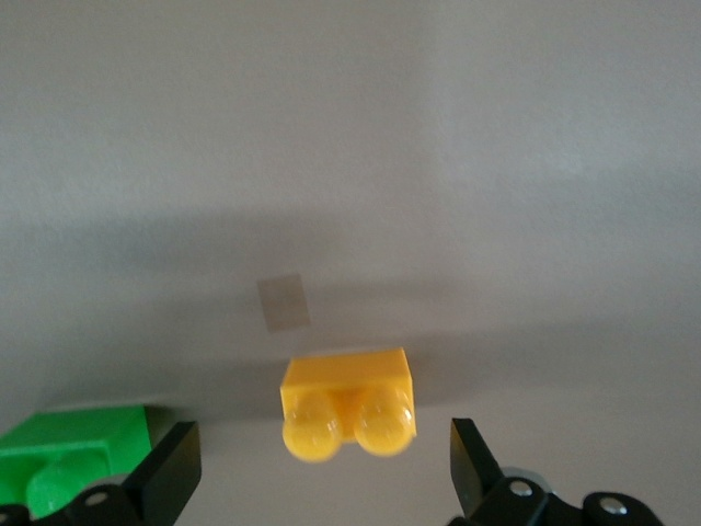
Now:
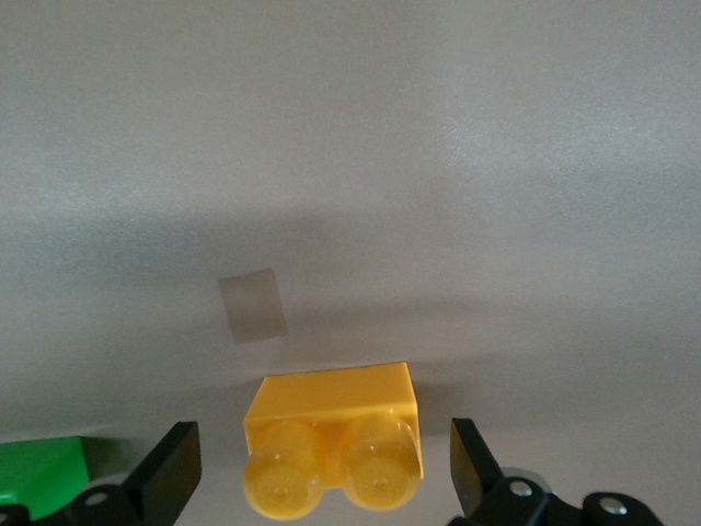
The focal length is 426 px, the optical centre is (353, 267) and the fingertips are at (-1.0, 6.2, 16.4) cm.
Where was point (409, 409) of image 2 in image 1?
[405, 382]
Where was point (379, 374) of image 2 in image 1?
[382, 356]
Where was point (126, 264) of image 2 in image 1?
[174, 264]
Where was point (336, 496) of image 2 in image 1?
[352, 445]
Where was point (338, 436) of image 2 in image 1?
[351, 401]
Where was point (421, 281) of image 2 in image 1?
[415, 279]
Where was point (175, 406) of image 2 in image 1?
[221, 380]
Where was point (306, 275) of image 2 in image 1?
[325, 277]
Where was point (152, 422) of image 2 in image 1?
[201, 393]
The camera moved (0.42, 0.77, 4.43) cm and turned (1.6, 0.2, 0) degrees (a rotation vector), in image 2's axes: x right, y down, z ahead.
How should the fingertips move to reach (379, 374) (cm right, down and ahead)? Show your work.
Match in image 1: (382, 356)
Lens distortion: small
Without the rotation = (382, 356) rotated by (-1.6, -0.2, 0) degrees = (381, 368)
Disparity in y = 368 - 374 = -6 px, too small to triangulate
Estimated depth ~ 17.8 cm
Right of the camera = (x - centre x) * depth / focal length = (379 - 353) * 17.8 / 426 = 1.1 cm
Down from the camera = (y - centre y) * depth / focal length = (374 - 267) * 17.8 / 426 = 4.5 cm
From the fingertips = (right, down, depth) - fingertips = (1.1, 4.5, 17.8) - (-1.0, 6.2, 16.4) = (2.1, -1.7, 1.4) cm
Between the fingers? no
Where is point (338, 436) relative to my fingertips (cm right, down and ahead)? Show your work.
Match in image 1: (351, 401)
Lens distortion: small
Without the rotation = (351, 401) rotated by (-1.6, -0.2, 0) degrees = (349, 414)
Disparity in y = 414 - 436 = -22 px
Pixels from centre = 414 - 267 = 147 px
Depth = (focal length * move down - pixels from centre * move ahead) / disparity = (426 * 0.77 - 147 * 4.43) / (-22) = (328.02 - 651.21) / (-22) = -323.19 / (-22) = 14.7 cm
Right of the camera = (x - centre x) * depth / focal length = (338 - 353) * 14.7 / 426 = -0.5 cm
Down from the camera = (y - centre y) * depth / focal length = (436 - 267) * 14.7 / 426 = 5.8 cm
From the fingertips = (right, down, depth) - fingertips = (-0.5, 5.8, 14.7) - (-1.0, 6.2, 16.4) = (0.5, -0.4, -1.7) cm
Between the fingers? yes
